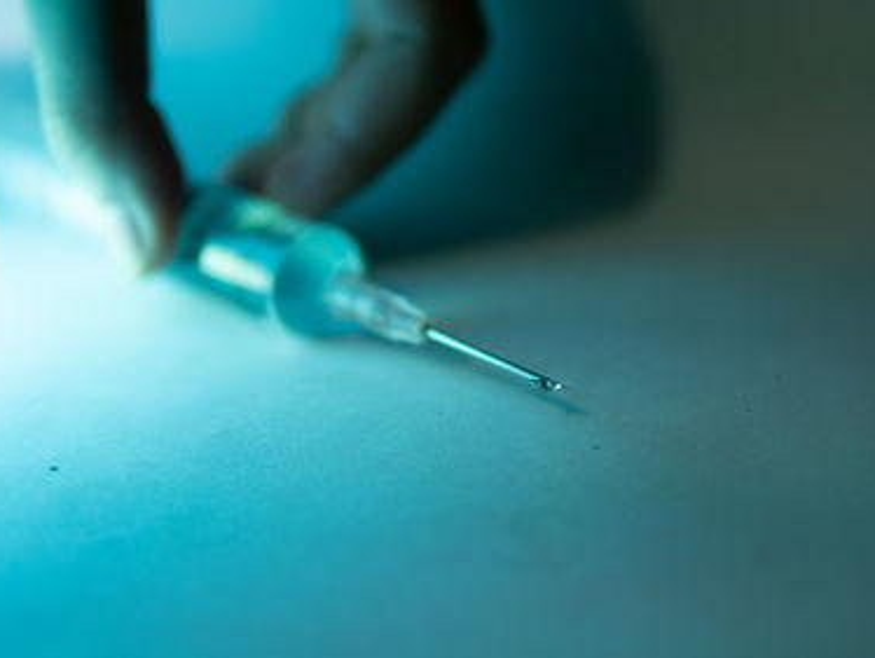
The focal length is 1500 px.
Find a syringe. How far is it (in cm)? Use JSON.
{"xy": [305, 277], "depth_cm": 19.2}
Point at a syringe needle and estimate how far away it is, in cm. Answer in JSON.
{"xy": [492, 359], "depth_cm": 17.2}
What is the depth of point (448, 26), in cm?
22.9
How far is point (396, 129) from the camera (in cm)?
22.6
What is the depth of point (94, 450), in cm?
16.4
